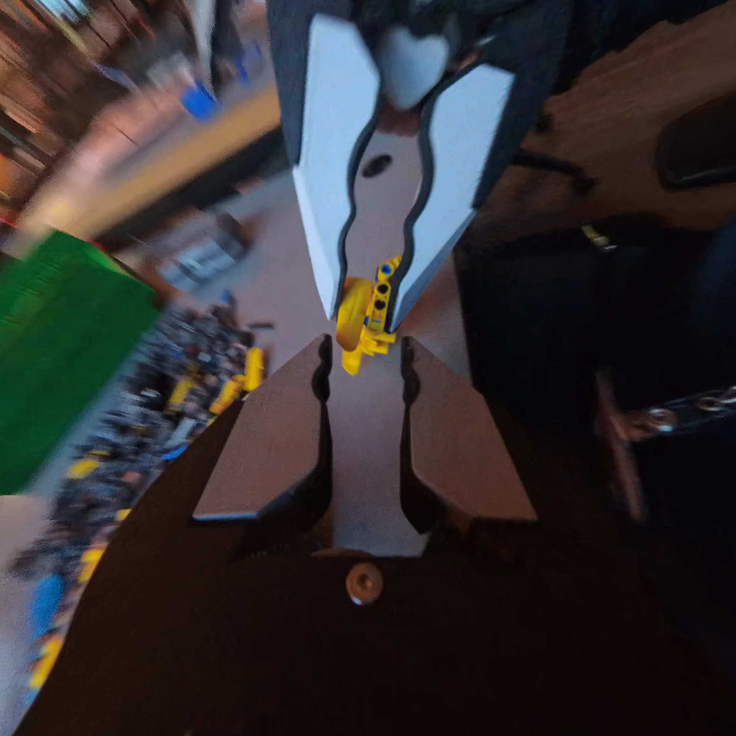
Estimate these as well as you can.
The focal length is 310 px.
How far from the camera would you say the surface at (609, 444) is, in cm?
16.9 centimetres, roughly.
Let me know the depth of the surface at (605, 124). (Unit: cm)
It's about 104.4 centimetres away.
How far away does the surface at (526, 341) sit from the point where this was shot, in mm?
That's 220 millimetres.
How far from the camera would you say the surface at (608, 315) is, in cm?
20.1 centimetres from the camera.
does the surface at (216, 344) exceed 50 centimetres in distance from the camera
no
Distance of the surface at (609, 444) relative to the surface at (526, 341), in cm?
The distance is about 8.2 centimetres.
